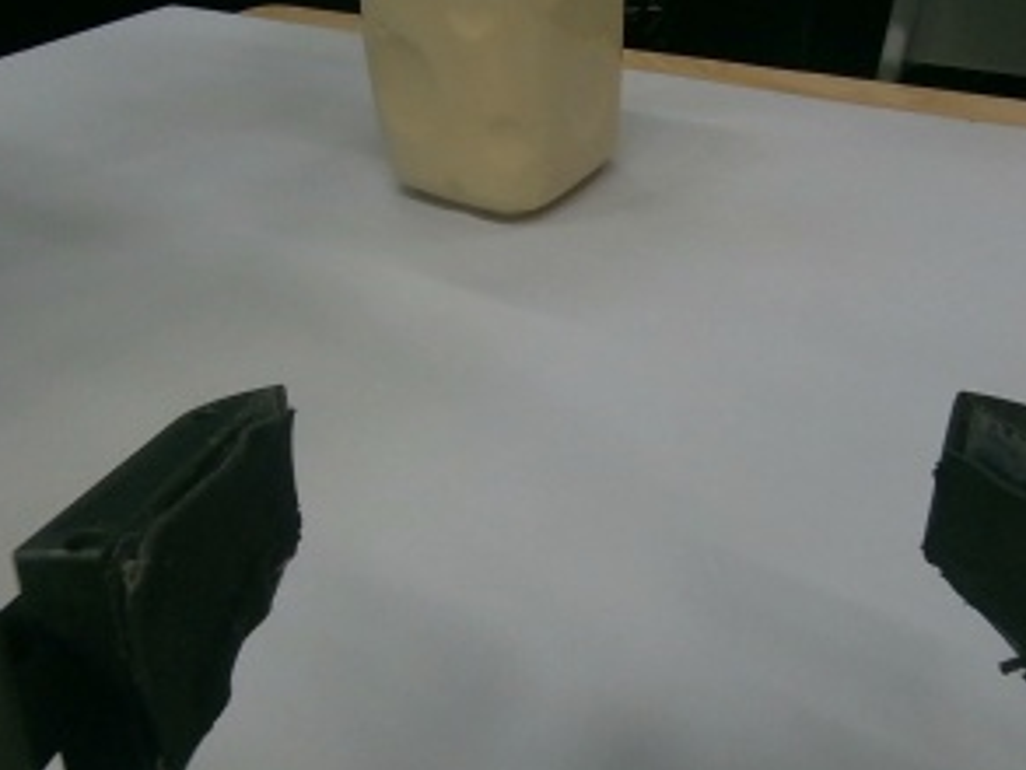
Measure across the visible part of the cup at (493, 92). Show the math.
True size ≈ 9.7 cm
Opposite edges: (372, 92), (618, 92)
Apparent size = 618 − 372 = 246 px
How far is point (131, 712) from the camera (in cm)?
6.3
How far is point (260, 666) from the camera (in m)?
0.163
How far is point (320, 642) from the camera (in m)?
0.167
